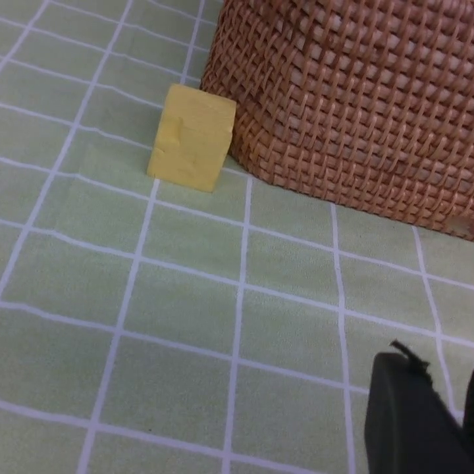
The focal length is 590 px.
Question: Any idea how wide the yellow cube is?
Answer: About 0.033 m

Question: How far does the yellow cube lie from the point of view of this shot?
Answer: About 0.272 m

Question: How far away from the viewer does the basket sit?
Answer: About 0.270 m

